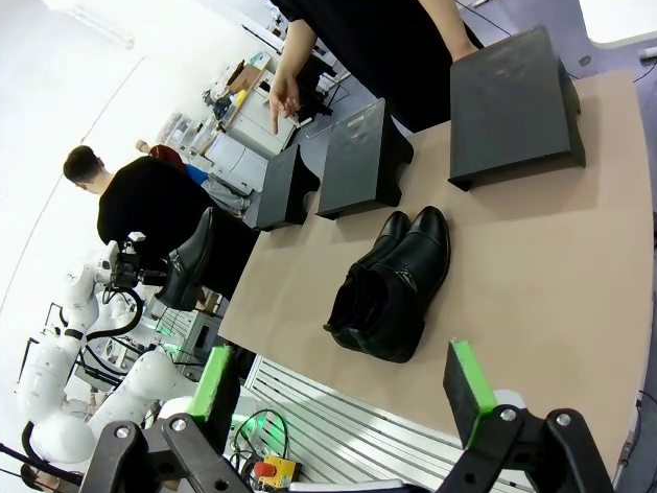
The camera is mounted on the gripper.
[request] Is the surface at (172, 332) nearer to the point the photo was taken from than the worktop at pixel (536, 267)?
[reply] nope
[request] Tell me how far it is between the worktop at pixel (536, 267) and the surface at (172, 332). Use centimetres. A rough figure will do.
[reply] Roughly 228 cm.
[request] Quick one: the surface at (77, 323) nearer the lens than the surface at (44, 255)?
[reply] yep
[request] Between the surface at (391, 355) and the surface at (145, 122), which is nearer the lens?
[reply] The surface at (391, 355) is nearer the lens.
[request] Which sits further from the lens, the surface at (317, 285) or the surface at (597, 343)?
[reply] The surface at (317, 285) sits farther back.
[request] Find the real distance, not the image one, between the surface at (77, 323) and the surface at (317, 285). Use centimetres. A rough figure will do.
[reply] Looks like 65 cm.
